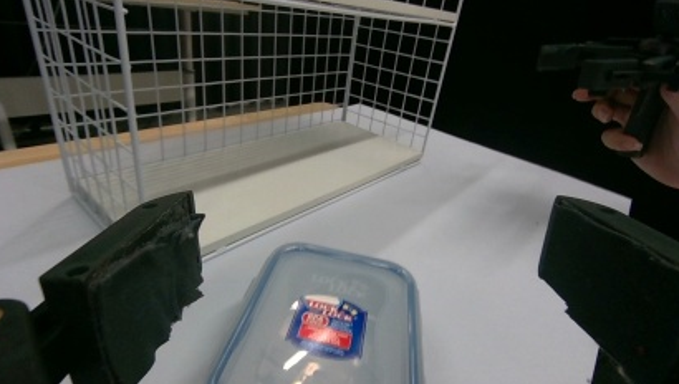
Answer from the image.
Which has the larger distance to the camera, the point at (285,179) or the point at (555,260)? The point at (285,179).
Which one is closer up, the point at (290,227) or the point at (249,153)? The point at (290,227).
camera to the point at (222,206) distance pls 34.0 cm.
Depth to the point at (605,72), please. 30.3 cm.
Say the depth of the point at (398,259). 32.7 cm.
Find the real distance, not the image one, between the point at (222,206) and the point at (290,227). 6.7 cm.
